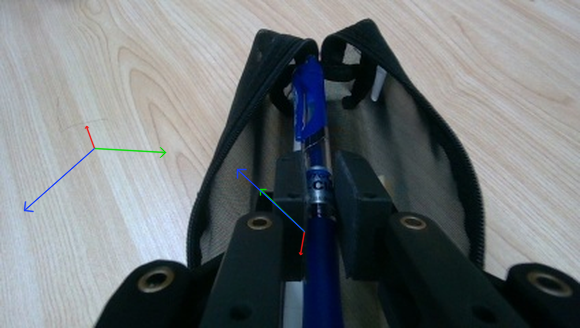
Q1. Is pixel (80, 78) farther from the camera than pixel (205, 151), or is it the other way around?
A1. pixel (80, 78)

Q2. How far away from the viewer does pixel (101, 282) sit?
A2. approximately 0.163 metres

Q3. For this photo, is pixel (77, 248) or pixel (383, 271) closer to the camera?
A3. pixel (383, 271)

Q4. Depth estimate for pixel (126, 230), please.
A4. approximately 0.174 metres

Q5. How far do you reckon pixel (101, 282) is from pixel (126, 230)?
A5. approximately 0.030 metres

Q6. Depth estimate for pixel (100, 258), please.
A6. approximately 0.169 metres

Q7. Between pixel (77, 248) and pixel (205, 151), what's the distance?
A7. approximately 0.093 metres

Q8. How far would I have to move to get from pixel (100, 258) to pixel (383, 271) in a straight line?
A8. approximately 0.164 metres

